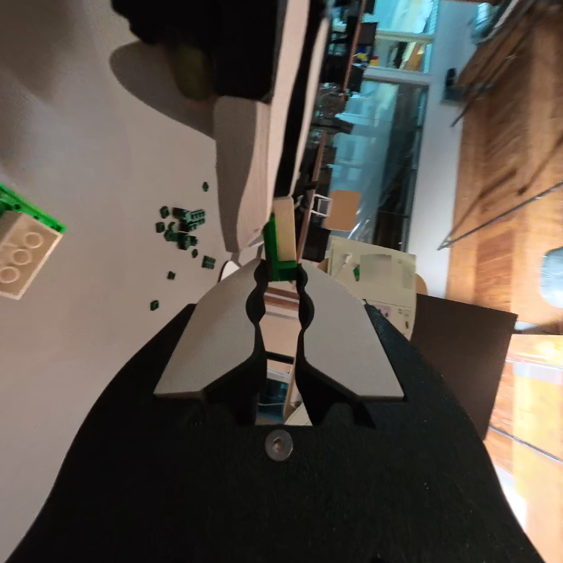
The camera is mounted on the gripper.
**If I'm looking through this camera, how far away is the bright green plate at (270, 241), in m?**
0.117 metres

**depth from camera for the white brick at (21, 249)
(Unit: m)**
0.096 metres

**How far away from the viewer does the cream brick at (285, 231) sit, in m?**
0.122 metres

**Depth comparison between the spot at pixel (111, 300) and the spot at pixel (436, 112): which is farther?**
The spot at pixel (436, 112)

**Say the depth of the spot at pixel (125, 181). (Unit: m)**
0.160 metres

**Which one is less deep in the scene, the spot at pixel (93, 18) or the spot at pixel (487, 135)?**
The spot at pixel (93, 18)

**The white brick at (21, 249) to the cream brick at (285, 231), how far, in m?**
0.111 metres

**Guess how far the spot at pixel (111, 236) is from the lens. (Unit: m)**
0.158 metres

